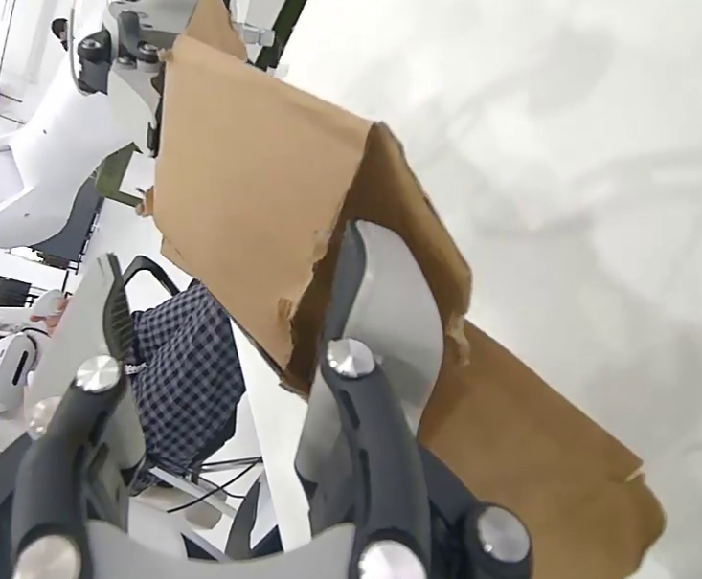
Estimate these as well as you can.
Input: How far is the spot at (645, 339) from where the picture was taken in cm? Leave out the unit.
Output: 22.1
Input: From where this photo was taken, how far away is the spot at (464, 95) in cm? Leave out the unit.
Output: 33.2
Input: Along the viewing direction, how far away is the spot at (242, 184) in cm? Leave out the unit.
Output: 12.1
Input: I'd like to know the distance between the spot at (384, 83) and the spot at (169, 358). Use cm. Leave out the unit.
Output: 66.3
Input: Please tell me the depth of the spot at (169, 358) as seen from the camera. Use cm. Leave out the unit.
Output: 84.8
